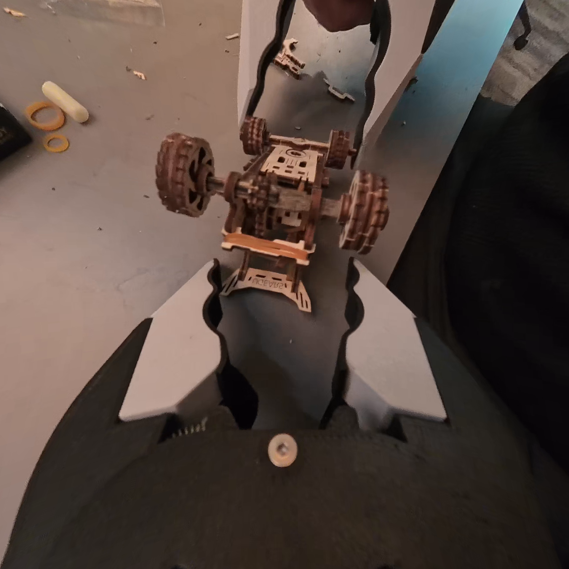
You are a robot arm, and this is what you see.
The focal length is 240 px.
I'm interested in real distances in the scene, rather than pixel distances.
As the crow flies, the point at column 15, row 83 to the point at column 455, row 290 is 33.5 centimeters.
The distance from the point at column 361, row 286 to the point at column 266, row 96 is 18.4 centimeters.
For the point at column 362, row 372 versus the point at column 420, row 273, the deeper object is the point at column 420, row 273.
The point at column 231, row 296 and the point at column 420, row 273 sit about 14.2 centimeters from each other.
